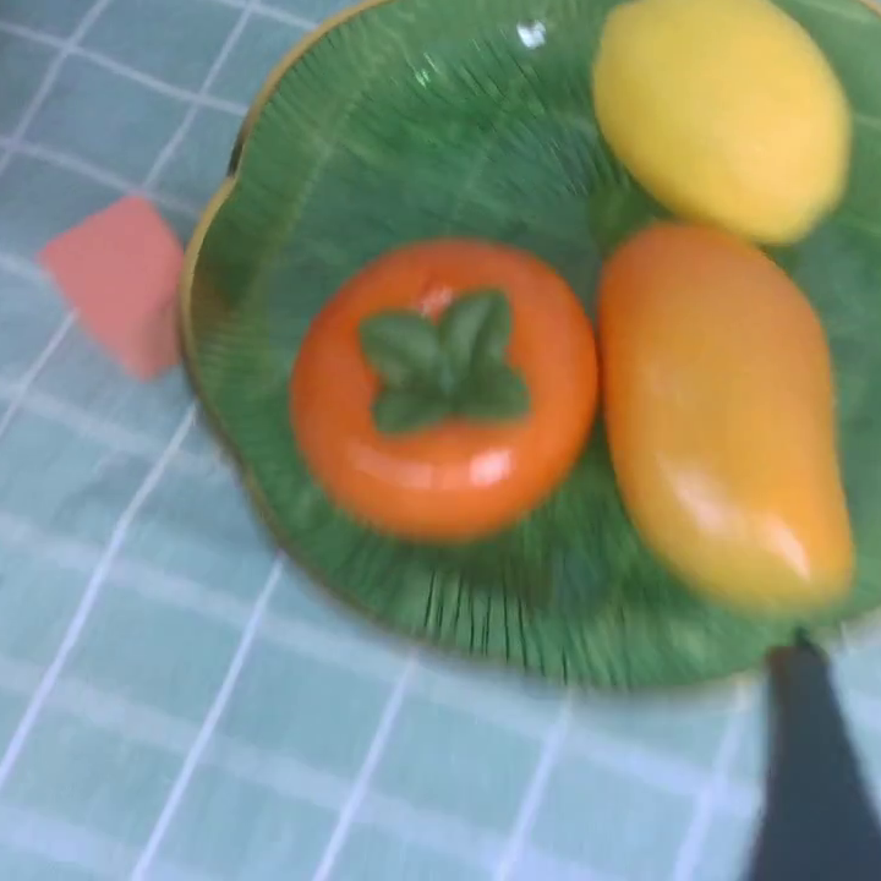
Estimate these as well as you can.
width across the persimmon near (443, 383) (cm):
9
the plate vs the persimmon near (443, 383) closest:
persimmon
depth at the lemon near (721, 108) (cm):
31
